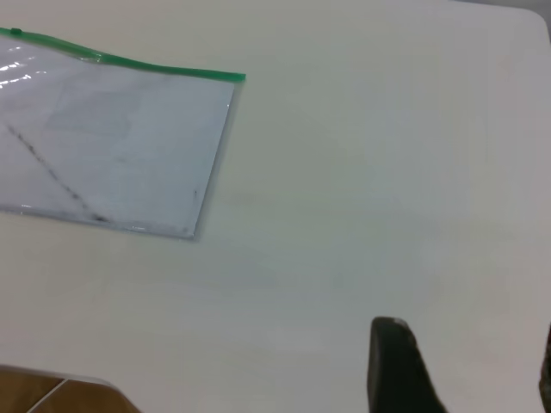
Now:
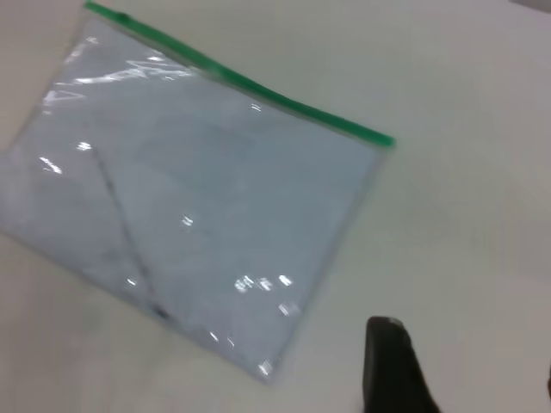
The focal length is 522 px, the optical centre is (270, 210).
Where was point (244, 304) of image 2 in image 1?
[162, 197]
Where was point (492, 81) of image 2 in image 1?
[298, 30]
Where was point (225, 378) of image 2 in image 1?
[161, 247]
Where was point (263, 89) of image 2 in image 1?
[138, 62]
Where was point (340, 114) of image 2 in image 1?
[200, 67]
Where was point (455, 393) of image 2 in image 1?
[326, 210]
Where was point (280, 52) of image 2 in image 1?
[144, 38]
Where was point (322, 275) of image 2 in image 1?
[215, 166]
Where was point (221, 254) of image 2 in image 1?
[135, 170]
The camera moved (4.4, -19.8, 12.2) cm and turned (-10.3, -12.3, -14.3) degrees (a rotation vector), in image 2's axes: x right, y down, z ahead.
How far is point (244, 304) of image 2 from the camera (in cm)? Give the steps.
Match in image 1: (162, 197)
Lens distortion: small
Corrected for the turn = (162, 197) rotated by (10.3, 12.3, 14.3) degrees = (292, 91)
Shift in y = 91 − 304 = -213 px
Pixels from centre = 91 − 210 = -119 px
Depth = (focal length × move down − pixels from centre × move ahead) / shift = (522 × (-19.8) − (-119) × 12.2) / (-213) = (-10335.6 − (-1451.8)) / (-213) = -8883.8 / (-213) = 41.7 cm
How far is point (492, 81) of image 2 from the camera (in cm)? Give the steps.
Match in image 1: (298, 30)
Lens distortion: small
Corrected for the turn = (298, 30) rotated by (10.3, 12.3, 14.3) degrees = (483, -65)
Shift in y = -65 − 81 = -146 px
Pixels from centre = -65 − 210 = -275 px
Depth = (focal length × move down − pixels from centre × move ahead) / shift = (522 × (-19.8) − (-275) × 12.2) / (-146) = (-10335.6 − (-3355)) / (-146) = -6980.6 / (-146) = 47.8 cm
